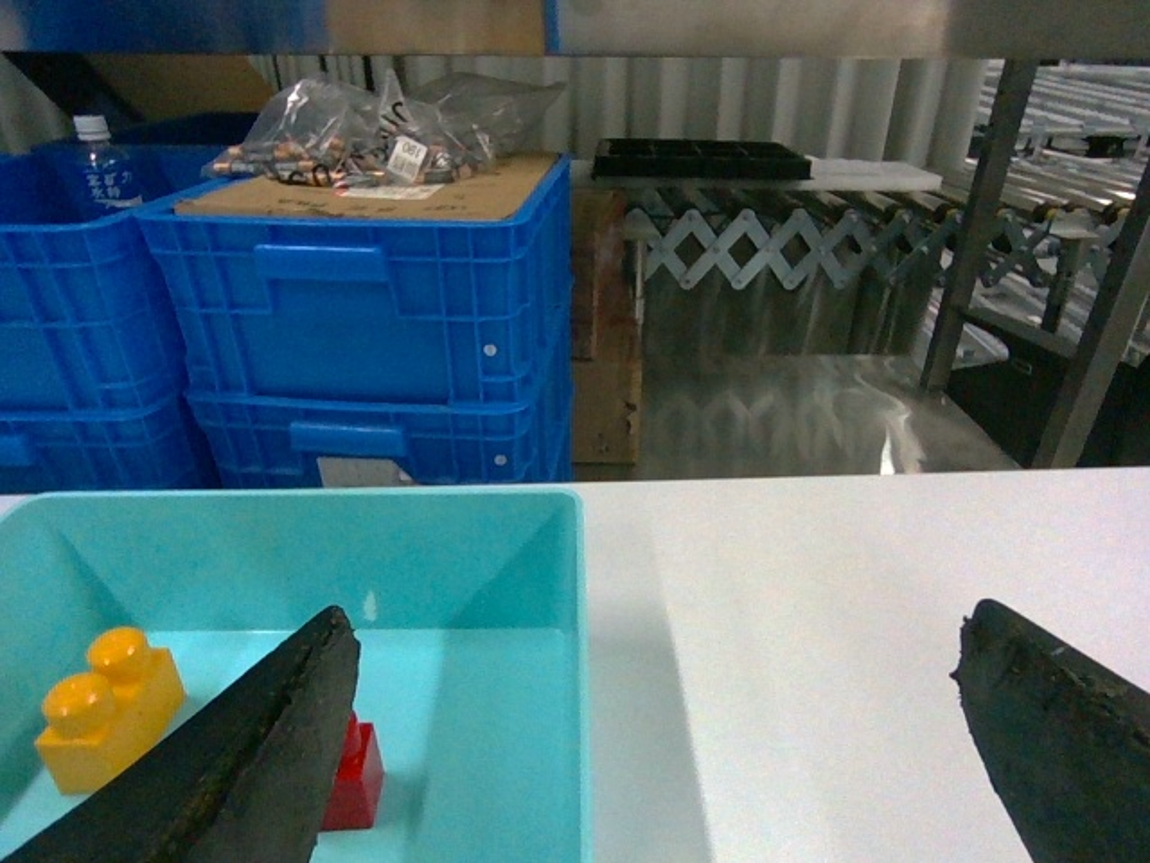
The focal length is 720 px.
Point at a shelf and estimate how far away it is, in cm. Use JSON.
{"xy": [974, 214], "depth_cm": 123.4}
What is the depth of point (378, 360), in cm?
62.7
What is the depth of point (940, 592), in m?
0.501
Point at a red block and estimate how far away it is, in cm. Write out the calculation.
Position in the image: (358, 775)
Edge pixels: (346, 830), (373, 729)
Apparent size = √((373 − 346)² + (830 − 729)²) = 105 px
Real size ≈ 4.7 cm
Depth = focal length × real size / apparent size = 720 × 4.7 / 105 = 32.2 cm
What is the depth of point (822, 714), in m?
0.408
